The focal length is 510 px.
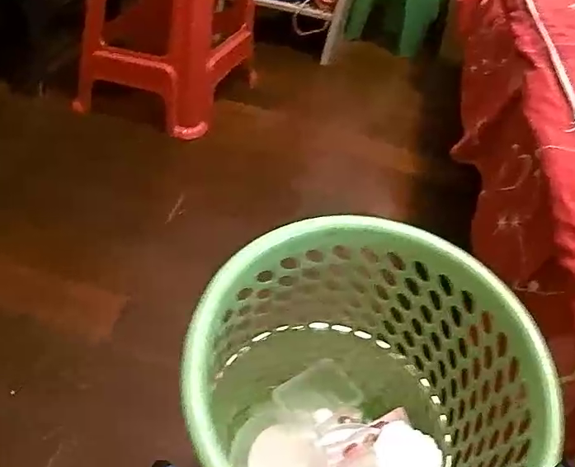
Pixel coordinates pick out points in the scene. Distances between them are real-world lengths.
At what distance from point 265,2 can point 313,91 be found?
32.8cm

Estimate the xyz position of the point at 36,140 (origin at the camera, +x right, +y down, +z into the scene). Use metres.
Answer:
(-0.577, -0.233, 1.060)

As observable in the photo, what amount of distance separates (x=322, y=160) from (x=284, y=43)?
57.8cm

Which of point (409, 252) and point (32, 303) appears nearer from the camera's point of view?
point (409, 252)

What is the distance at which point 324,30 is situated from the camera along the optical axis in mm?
1456

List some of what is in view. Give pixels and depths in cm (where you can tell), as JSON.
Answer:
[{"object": "red stool", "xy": [172, 15], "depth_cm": 95.9}, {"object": "small green stool", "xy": [418, 13], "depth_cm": 151.2}, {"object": "green perforated basket", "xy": [231, 346]}]

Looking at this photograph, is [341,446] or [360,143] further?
[360,143]

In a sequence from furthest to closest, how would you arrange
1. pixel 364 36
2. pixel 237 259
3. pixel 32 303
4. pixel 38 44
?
pixel 364 36
pixel 38 44
pixel 32 303
pixel 237 259

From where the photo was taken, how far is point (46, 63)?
1.263 m

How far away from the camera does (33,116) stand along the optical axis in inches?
44.16

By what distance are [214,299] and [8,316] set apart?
1.976ft

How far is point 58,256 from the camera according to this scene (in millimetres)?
850

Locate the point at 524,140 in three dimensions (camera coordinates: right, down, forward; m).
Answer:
(0.285, -0.125, 0.575)

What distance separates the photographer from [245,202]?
1.004m

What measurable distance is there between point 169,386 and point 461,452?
0.452m

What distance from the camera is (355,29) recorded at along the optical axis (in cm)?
160.0

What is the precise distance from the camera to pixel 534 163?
511mm

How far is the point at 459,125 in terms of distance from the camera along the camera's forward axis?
1.371m
